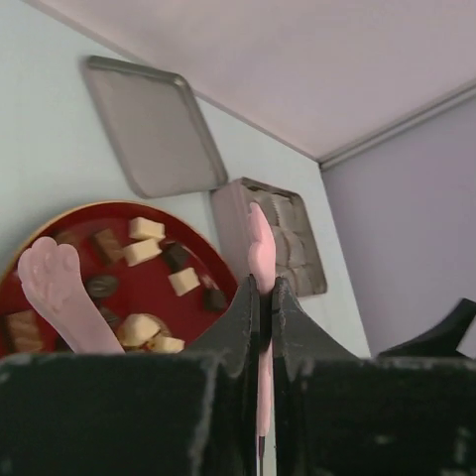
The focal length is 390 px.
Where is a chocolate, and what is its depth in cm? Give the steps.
Position in the image: (107, 245)
Endpoints: (100, 231), (116, 261)
Span in pixels = sqrt((116 - 100)^2 + (261 - 231)^2) = 34 px
Actual span ≈ 3.3 cm
Depth = focal length * actual span / span in pixels = 390 * 3.3 / 34 = 37.9 cm
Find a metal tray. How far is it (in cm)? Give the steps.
Position in the image: (156, 128)
Endpoints: (128, 63), (184, 192)
Span in pixels = sqrt((184 - 128)^2 + (192 - 63)^2) = 141 px
Actual span ≈ 18.6 cm
Depth = focal length * actual span / span in pixels = 390 * 18.6 / 141 = 51.4 cm
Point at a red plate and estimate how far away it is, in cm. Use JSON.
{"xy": [145, 292], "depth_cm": 41.0}
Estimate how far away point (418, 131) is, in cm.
90.3
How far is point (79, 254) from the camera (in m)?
0.363
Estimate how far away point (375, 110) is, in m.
0.849
